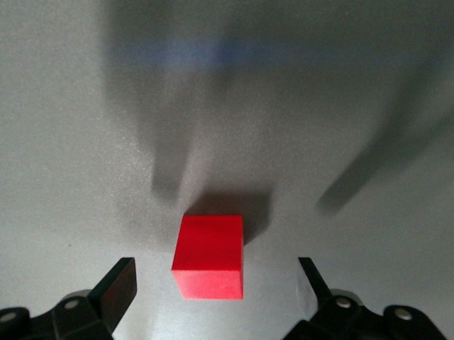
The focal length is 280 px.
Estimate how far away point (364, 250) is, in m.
0.177
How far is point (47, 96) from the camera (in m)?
0.117
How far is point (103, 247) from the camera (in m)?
0.199
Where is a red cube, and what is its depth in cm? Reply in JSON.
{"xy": [207, 267], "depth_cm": 13.6}
